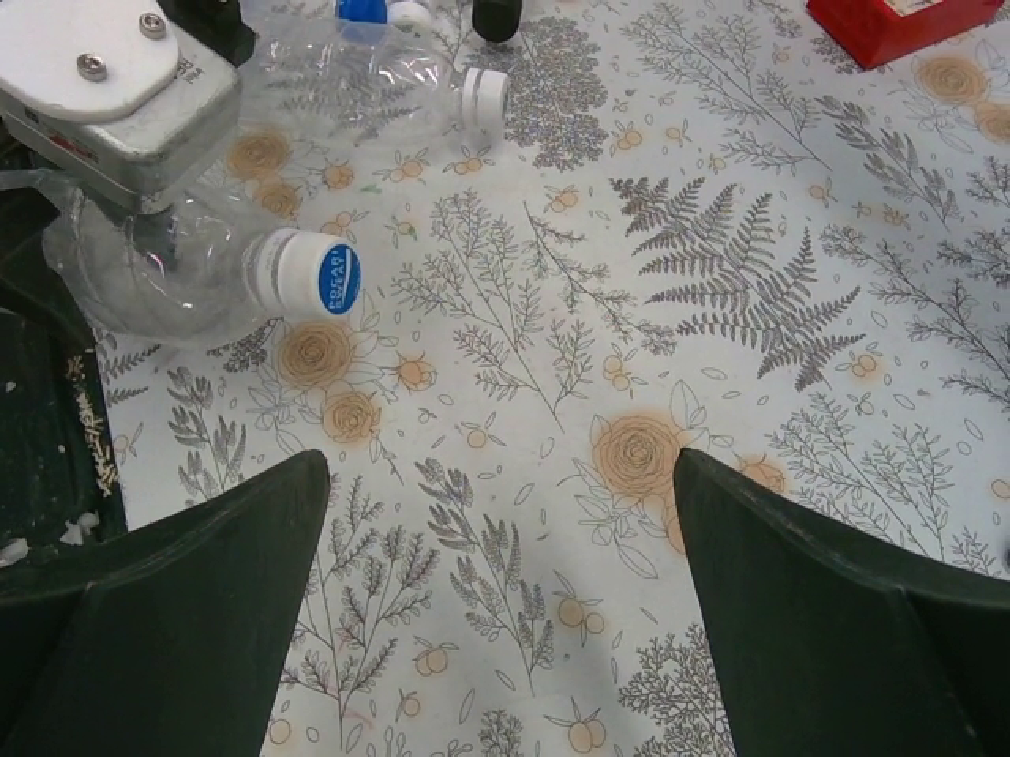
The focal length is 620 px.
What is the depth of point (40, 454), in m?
0.311
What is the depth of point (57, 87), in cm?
13.3
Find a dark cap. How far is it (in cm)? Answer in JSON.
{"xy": [493, 24], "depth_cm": 37.7}
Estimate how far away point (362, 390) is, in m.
0.311
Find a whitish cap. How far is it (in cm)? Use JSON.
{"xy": [303, 272], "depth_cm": 20.2}
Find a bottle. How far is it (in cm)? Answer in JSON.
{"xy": [194, 275], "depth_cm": 21.2}
